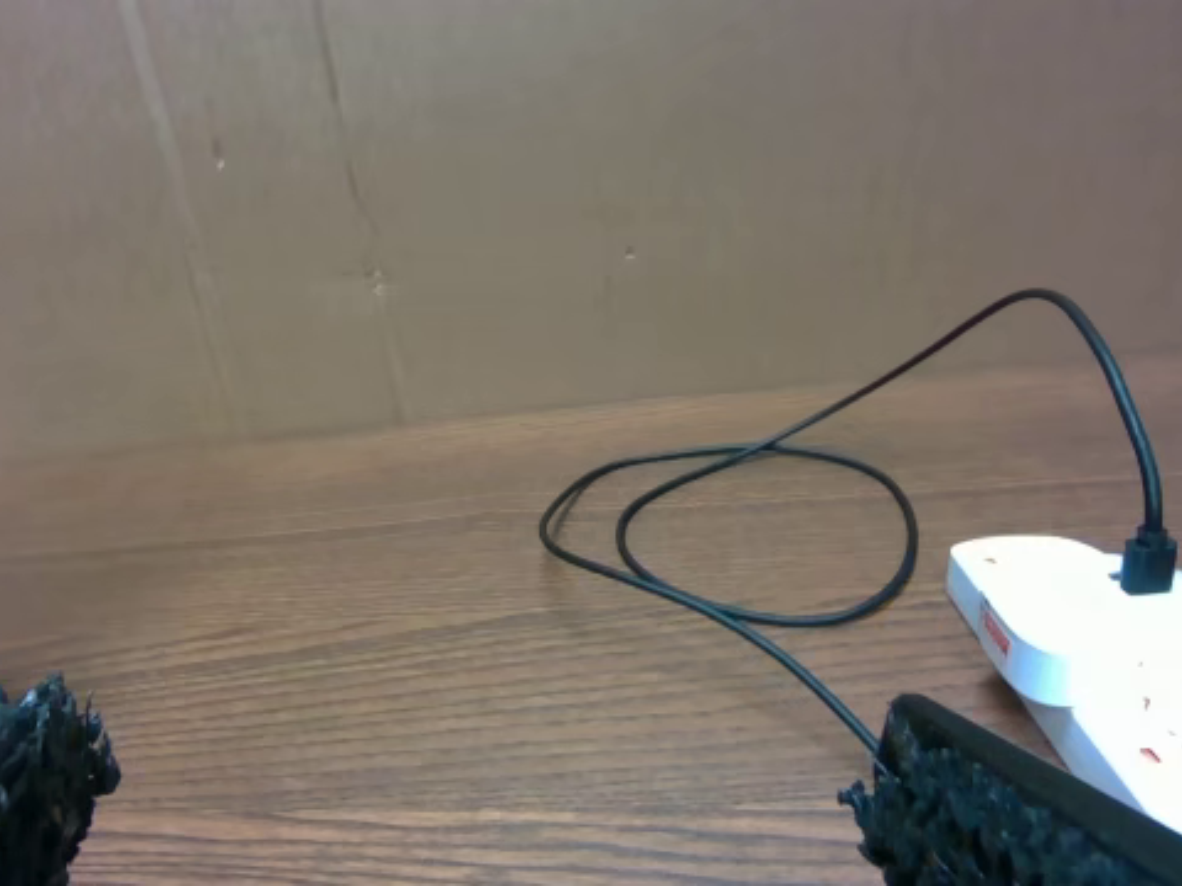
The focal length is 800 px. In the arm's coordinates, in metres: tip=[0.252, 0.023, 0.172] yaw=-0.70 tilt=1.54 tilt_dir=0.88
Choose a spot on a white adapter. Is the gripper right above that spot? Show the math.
White adapter: pixel (1109, 655)
Where the gripper would land: below the picture
Error right in the picture: about 0.188 m
Error up in the picture: about 0.139 m
Picture right, in the arm's axes = (cos(yaw), sin(yaw)) = (cos(-0.70), sin(-0.70)) = (0.765, -0.644)
Picture up, in the arm's axes = (-sin(yaw), cos(yaw)) = (0.644, 0.765)
Move = error right * picture right + error up * picture up = 0.188 * (0.765, -0.644) + 0.139 * (0.644, 0.765) = (0.233, -0.015) m
Target = tip + move = (0.252, 0.023) + (0.233, -0.015) = (0.485, 0.008) m
Distance to move = sqrt(0.233^2 + (-0.015)^2) = 0.233 m
Lined up (within 0.02 m)? 0.233 >= 0.02, so no
